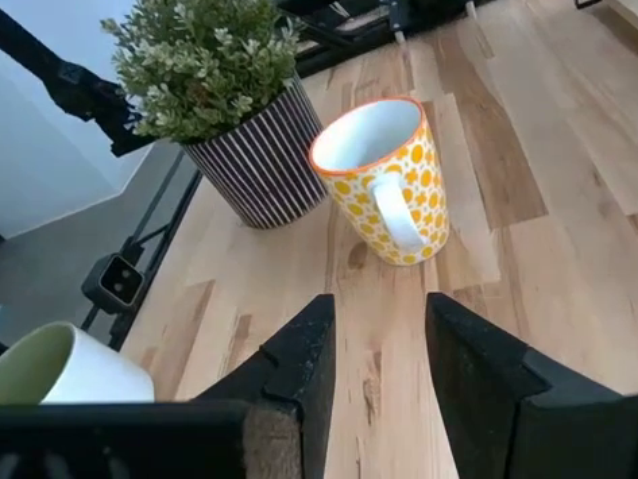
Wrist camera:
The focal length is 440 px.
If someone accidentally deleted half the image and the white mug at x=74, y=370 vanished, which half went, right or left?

left

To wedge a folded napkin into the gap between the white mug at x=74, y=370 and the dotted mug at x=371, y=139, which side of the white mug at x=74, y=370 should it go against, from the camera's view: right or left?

right

